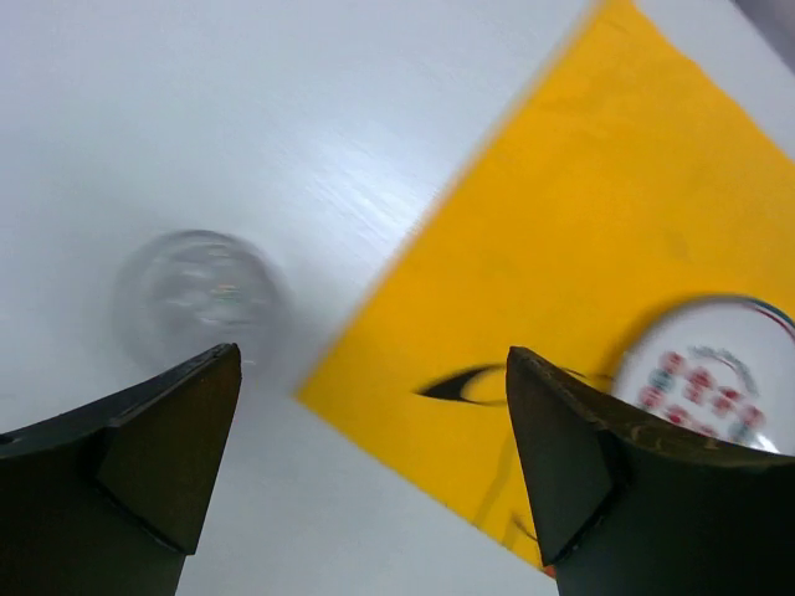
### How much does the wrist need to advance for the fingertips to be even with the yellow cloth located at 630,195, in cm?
22.4

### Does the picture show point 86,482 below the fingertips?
yes

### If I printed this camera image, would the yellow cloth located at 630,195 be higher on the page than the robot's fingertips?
yes

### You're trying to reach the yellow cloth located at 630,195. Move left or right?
right

